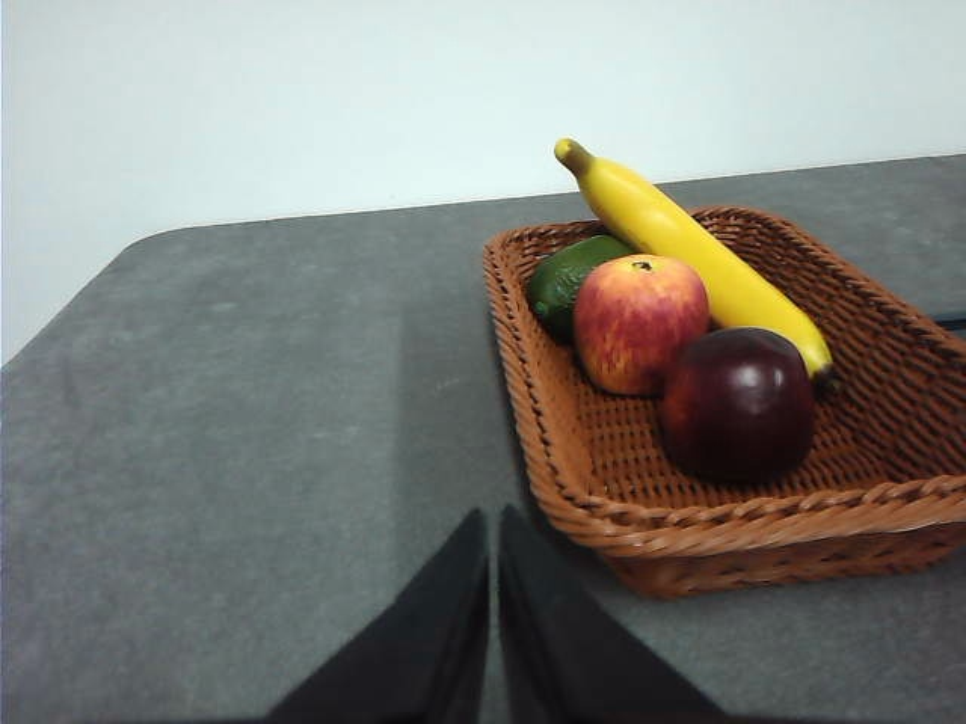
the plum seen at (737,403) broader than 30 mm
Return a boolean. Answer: True
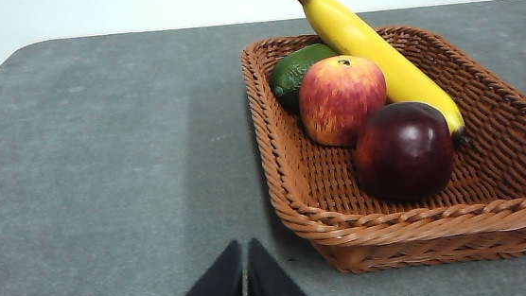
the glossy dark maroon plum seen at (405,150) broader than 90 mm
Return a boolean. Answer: False
